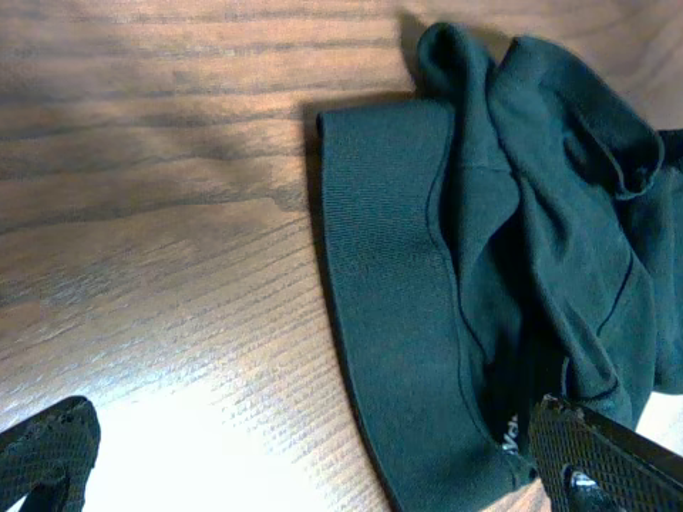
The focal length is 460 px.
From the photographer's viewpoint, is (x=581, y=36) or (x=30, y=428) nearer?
(x=30, y=428)

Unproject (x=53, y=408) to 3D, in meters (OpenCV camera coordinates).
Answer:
(-0.052, 0.027, 0.079)

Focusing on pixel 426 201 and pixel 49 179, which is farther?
pixel 426 201

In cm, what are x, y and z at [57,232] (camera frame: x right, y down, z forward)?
(-7.9, -0.7, 12.4)

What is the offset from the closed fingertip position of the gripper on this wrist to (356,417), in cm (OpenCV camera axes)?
(1.2, 3.0, 8.9)

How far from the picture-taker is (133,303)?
135mm

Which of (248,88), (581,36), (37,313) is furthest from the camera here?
(581,36)

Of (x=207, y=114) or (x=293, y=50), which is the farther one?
(x=293, y=50)

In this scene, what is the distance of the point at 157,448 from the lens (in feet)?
0.451

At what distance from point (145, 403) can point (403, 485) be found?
4.41 inches

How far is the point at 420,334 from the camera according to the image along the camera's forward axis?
19.5cm

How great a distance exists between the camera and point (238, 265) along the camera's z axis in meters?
0.157

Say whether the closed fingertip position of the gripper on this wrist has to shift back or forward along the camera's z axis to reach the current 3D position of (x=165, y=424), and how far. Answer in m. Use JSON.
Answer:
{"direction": "forward", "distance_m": 0.044}

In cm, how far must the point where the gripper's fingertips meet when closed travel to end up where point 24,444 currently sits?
5.1

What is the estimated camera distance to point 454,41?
0.207 metres

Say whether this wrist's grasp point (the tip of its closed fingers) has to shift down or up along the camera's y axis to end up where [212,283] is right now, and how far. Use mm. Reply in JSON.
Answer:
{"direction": "up", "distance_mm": 25}

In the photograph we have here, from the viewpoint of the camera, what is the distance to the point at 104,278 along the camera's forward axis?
0.131 metres

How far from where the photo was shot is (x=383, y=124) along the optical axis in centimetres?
18.6

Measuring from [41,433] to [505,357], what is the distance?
0.188 m

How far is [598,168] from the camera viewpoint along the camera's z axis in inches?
10.44

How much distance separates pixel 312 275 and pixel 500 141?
113 mm

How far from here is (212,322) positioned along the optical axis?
15.0 centimetres

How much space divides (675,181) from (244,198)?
268mm

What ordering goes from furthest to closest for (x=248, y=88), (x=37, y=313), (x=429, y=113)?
(x=429, y=113)
(x=248, y=88)
(x=37, y=313)

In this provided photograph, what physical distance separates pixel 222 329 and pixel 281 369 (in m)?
0.027

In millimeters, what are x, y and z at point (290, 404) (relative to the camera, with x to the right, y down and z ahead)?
(-19, 54, 166)

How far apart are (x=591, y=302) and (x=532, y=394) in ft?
0.229
